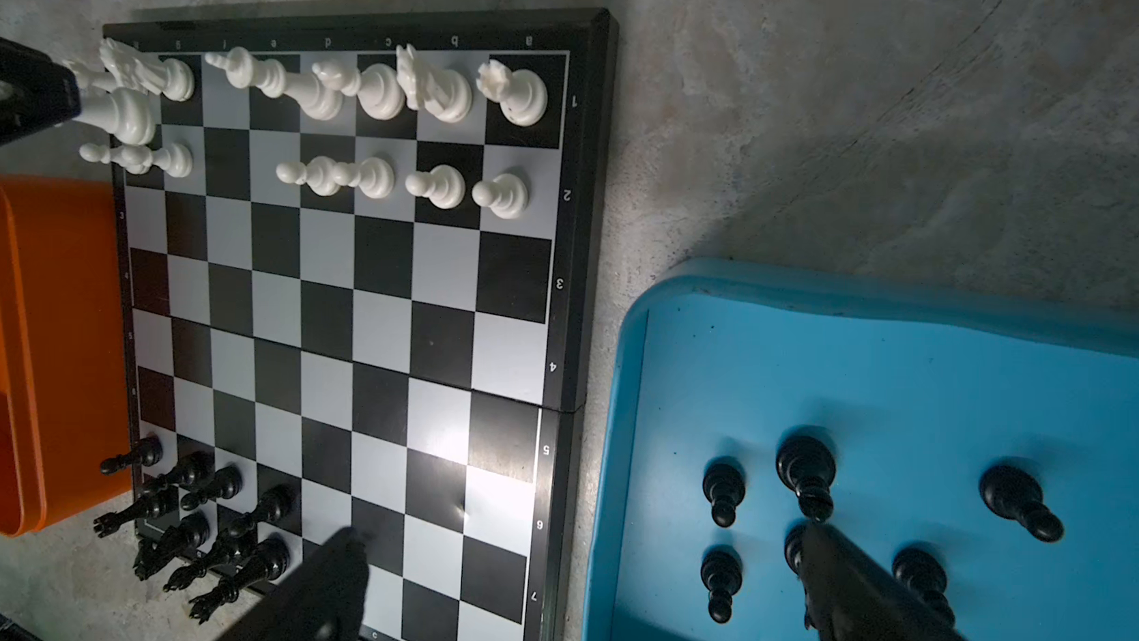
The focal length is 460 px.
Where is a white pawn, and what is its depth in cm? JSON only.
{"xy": [438, 186], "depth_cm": 17.8}
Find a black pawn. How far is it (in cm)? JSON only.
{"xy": [1007, 487], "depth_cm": 14.7}
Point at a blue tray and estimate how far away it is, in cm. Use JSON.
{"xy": [943, 382], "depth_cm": 15.5}
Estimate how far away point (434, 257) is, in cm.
19.5
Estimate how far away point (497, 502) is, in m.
0.200
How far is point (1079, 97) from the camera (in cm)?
13.8
